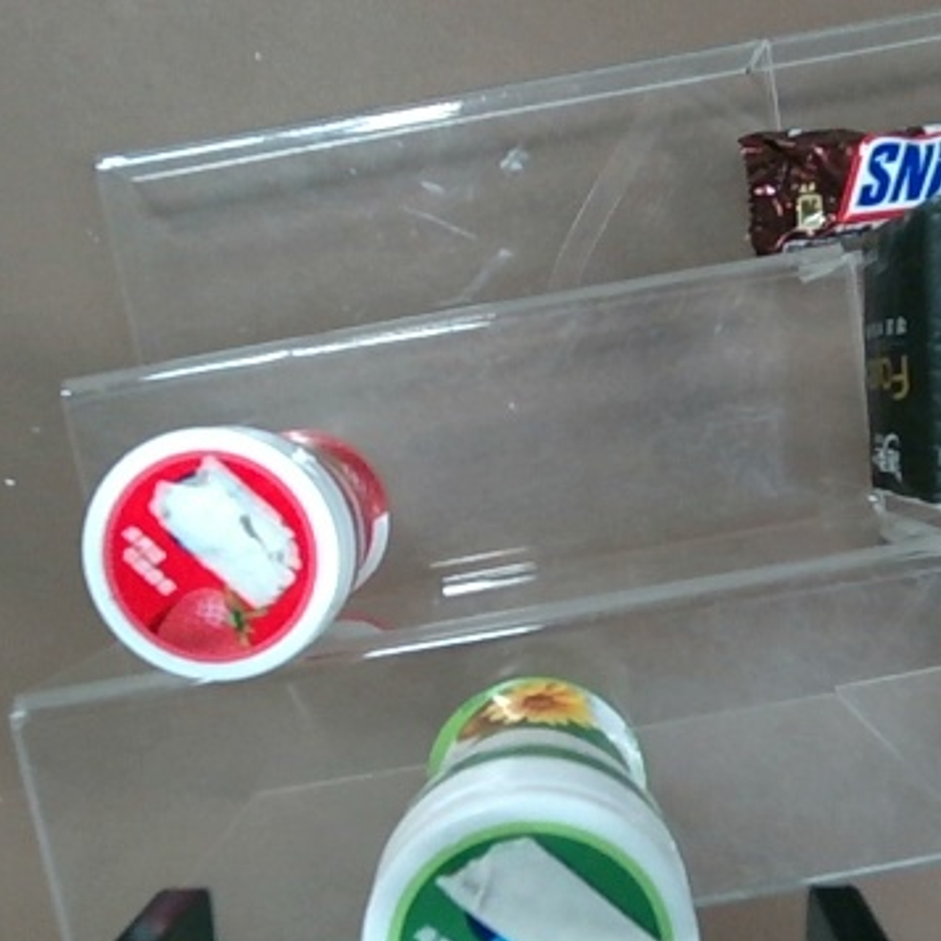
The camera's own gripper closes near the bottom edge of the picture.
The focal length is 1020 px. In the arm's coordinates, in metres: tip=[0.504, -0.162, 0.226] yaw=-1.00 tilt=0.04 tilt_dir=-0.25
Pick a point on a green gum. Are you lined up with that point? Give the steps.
Green gum: pixel (528, 929)
Where the gripper would land: (515, 892)
Error right in the picture ≈ 0.002 m
Error up in the picture ≈ -0.006 m
Picture right, in the arm's axes = (cos(yaw), sin(yaw)) = (cos(-1.00), sin(-1.00)) = (0.540, -0.841)
Picture up, in the arm's axes = (-sin(yaw), cos(yaw)) = (0.841, 0.540)
Move = error right × picture right + error up × picture up = 0.002 × (0.540, -0.841) + (-0.006) × (0.841, 0.540) = (-0.004, -0.005) m
Target = tip + move = (0.504, -0.162) + (-0.004, -0.005) = (0.500, -0.167) m
Length of the move = √((-0.004)² + (-0.005)²) = 0.006 m
Lined up (within 0.02 m)? 0.006 < 0.02, so yes
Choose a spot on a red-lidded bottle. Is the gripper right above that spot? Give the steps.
Red-lidded bottle: pixel (228, 552)
Where the gripper would land: (515, 892)
Error right in the picture ≈ -0.061 m
Error up in the picture ≈ 0.047 m
Picture right, in the arm's axes = (cos(yaw), sin(yaw)) = (cos(-1.00), sin(-1.00)) = (0.540, -0.841)
Picture up, in the arm's axes = (-sin(yaw), cos(yaw)) = (0.841, 0.540)
Move = error right × picture right + error up × picture up = -0.061 × (0.540, -0.841) + 0.047 × (0.841, 0.540) = (0.007, 0.077) m
Target = tip + move = (0.504, -0.162) + (0.007, 0.077) = (0.511, -0.085) m
Length of the move = √(0.007² + 0.077²) = 0.077 m
Lined up (within 0.02 m)? 0.077 ≥ 0.02, so no
